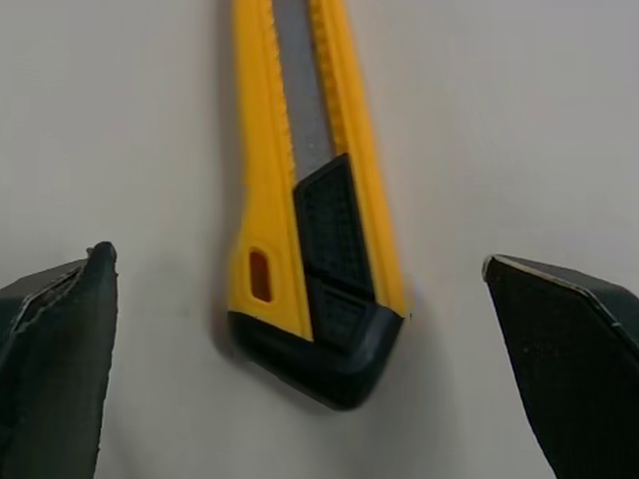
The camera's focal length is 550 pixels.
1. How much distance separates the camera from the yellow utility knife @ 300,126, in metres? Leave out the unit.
0.13
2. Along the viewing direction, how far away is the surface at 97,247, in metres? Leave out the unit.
0.09
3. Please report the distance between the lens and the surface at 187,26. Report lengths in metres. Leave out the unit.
0.15
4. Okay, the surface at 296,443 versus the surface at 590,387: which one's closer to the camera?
surface at 590,387
